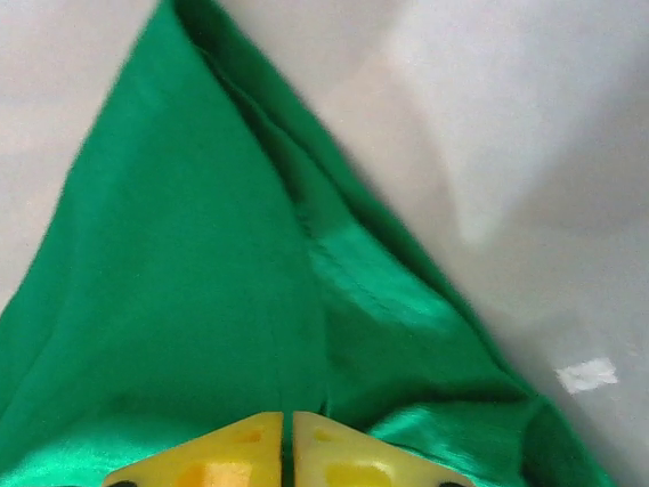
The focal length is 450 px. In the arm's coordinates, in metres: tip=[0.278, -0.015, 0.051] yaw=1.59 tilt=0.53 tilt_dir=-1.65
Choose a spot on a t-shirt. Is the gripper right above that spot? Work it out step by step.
T-shirt: pixel (181, 262)
Going straight down, the gripper lands at: (346, 361)
Error right in the image ≈ -0.054 m
Error up in the image ≈ 0.017 m
Image right, in the arm's axes = (cos(yaw), sin(yaw)) = (cos(1.59), sin(1.59)) = (-0.019, 1.000)
Image up, in the arm's axes = (-sin(yaw), cos(yaw)) = (-1.000, -0.019)
Move = error right · image right + error up · image up = -0.054 · (-0.019, 1.000) + 0.017 · (-1.000, -0.019) = (-0.016, -0.054) m
Target = tip + move = (0.278, -0.015) + (-0.016, -0.054) = (0.262, -0.069) m
Distance to move = √((-0.016)² + (-0.054)²) = 0.056 m
Lined up (within 0.02 m)? 0.056 ≥ 0.02, so no
